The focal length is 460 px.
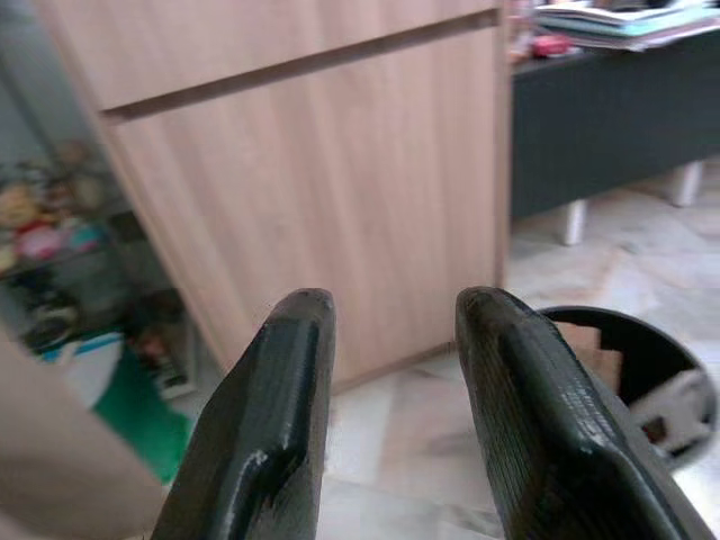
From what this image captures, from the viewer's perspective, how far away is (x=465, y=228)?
819 millimetres

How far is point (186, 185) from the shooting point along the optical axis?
0.613 m

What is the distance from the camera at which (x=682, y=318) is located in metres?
1.033

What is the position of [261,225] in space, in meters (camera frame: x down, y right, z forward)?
(-0.069, -0.155, 0.683)

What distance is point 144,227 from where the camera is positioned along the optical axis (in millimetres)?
630

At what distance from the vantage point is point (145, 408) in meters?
0.895

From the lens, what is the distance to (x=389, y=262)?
0.806m

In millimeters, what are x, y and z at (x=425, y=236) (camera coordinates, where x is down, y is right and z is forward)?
(-61, 107, 801)

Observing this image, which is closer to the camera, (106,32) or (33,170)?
(106,32)

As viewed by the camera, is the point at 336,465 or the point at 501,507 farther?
the point at 336,465

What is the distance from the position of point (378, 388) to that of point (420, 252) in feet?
1.185

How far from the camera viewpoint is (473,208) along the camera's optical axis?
2.625ft

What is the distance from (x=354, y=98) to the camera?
2.045 ft

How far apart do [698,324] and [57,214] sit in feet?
4.584

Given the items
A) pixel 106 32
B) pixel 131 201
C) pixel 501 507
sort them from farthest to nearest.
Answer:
pixel 131 201, pixel 106 32, pixel 501 507

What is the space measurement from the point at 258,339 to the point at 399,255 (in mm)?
737

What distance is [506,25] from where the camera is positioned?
63.4 centimetres

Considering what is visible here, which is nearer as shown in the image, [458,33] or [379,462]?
[458,33]

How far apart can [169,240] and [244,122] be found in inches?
7.94

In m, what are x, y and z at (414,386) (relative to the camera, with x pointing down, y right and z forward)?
(0.253, 0.110, 1.005)

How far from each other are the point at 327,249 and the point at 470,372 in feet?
2.163

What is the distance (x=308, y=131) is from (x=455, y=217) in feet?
1.008

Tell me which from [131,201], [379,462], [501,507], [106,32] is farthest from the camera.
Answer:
[379,462]
